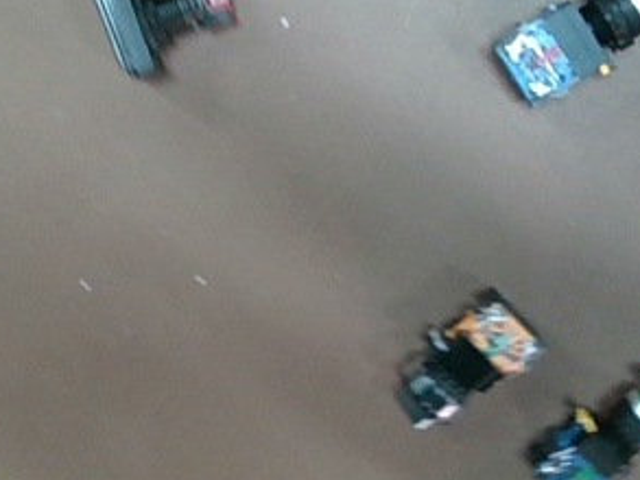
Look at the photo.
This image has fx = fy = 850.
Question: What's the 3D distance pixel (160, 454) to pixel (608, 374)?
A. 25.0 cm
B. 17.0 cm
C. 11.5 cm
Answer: A

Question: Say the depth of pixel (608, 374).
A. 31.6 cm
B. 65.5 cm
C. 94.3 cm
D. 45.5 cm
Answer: D

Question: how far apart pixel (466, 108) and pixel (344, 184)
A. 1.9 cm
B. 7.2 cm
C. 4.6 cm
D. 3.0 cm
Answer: B

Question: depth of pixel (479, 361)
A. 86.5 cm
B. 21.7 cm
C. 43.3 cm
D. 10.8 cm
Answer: C

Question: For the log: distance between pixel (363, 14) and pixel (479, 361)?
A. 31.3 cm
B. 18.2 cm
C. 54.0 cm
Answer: B

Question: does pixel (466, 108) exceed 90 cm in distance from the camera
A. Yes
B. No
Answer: B

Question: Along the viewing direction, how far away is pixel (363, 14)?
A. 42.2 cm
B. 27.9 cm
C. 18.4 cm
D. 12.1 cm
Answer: A

